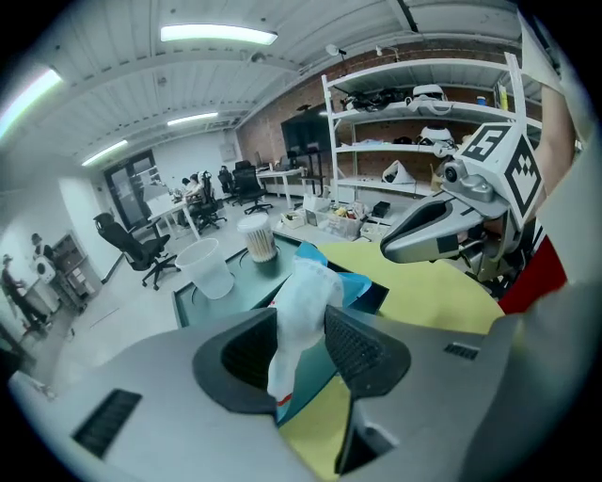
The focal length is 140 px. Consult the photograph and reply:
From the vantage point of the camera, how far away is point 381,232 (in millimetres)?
1666

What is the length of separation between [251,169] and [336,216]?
2438 mm

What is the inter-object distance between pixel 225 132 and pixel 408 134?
6.16 m

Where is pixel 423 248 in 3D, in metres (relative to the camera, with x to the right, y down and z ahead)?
(0.116, 0.008, 0.111)

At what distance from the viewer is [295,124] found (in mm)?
2335

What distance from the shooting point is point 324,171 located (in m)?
2.90

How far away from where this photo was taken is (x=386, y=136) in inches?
68.20

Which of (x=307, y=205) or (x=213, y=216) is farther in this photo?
(x=213, y=216)

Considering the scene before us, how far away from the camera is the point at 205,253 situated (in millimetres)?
201

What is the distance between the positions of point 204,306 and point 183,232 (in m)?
3.91

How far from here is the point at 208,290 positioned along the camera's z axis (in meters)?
0.18

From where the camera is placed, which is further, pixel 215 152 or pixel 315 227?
pixel 215 152

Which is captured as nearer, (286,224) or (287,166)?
(286,224)

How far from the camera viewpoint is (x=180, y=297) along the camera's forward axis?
19.2 cm

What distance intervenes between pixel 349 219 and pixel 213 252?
169.5 centimetres

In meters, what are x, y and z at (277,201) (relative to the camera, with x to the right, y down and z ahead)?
(-0.620, -1.048, 3.859)

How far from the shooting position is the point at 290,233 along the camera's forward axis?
2179 mm

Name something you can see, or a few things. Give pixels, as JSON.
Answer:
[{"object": "packet", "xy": [306, 300]}]
